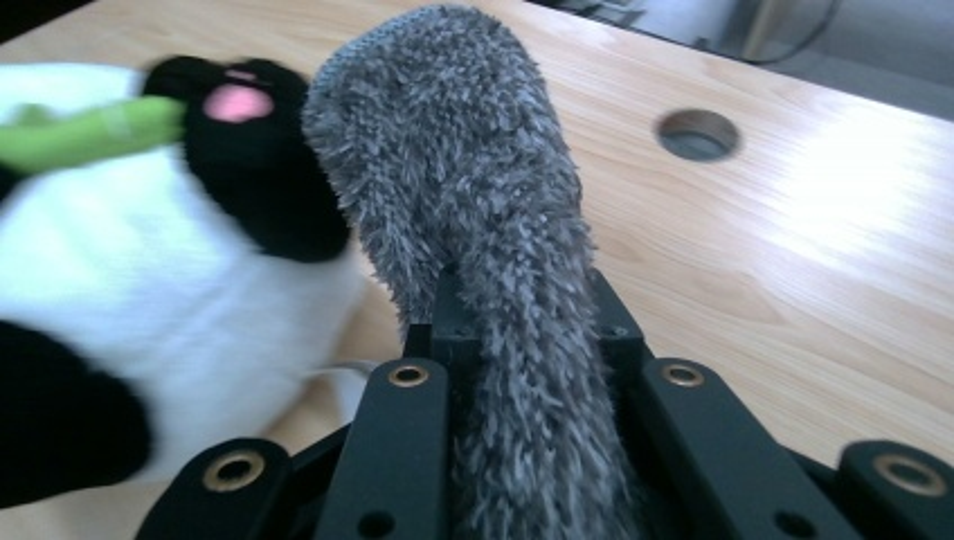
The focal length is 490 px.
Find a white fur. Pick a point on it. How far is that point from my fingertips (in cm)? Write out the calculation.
Where the fingertips would meet: at (514, 307), depth: about 11.2 cm
White fur: at (138, 275), depth: about 14.2 cm
Forward = object depth - fingertip depth = 14.2 - 11.2 = 3.0 cm
Right of the fingertips: about -10.8 cm
Down from the fingertips: about -0.7 cm
Straight-line distance = sqrt(forward^2 + right^2 + down^2) = sqrt(3.0^2 + (-10.8)^2 + (-0.7)^2) = 11.2 cm
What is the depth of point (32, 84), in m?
0.181
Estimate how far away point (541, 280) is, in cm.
8.0
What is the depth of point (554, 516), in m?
0.063
